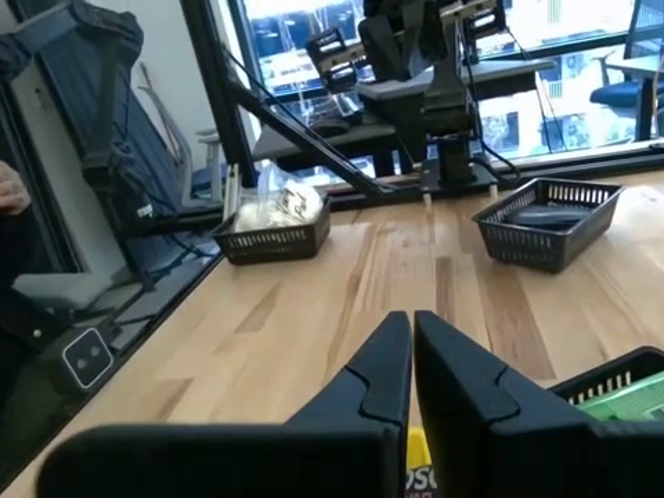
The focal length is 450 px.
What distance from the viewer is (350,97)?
141.1 centimetres

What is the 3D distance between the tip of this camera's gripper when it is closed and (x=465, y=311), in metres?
0.336

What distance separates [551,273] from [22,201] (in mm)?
685

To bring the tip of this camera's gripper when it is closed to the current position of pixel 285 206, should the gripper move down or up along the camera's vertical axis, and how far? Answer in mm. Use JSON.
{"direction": "up", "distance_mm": 76}

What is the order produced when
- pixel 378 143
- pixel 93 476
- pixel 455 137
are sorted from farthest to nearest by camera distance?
pixel 378 143
pixel 455 137
pixel 93 476

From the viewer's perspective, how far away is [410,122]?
1074mm

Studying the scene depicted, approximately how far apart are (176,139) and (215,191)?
2.234 feet

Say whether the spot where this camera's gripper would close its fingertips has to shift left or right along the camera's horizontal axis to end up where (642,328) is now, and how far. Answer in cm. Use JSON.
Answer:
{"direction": "right", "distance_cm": 23.2}

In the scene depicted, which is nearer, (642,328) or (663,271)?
(642,328)

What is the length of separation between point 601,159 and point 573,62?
2992 mm

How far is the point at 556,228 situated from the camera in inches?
18.26

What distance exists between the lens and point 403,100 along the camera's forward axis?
3.459ft

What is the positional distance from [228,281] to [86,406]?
0.736 feet

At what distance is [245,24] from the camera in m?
3.472

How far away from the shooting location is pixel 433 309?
43.8 centimetres

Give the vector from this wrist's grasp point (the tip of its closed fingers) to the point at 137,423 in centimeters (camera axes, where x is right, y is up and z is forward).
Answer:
(-17.9, -12.4, 27.4)

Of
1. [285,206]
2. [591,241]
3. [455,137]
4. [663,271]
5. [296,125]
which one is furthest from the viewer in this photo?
[296,125]

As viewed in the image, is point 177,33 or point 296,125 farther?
point 177,33

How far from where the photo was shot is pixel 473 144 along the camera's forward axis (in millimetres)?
762

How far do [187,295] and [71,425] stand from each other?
0.220 metres

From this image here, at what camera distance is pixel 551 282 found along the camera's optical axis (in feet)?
1.424

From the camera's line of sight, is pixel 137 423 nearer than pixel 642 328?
No

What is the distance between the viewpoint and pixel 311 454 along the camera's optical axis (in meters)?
0.035

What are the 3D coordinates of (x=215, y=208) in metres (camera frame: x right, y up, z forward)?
(-0.224, 0.079, 0.898)

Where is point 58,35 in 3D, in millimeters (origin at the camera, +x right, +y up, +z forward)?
(-434, 342, 759)

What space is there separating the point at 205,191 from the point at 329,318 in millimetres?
2489

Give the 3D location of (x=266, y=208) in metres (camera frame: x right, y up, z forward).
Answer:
(-0.089, 0.057, 0.639)
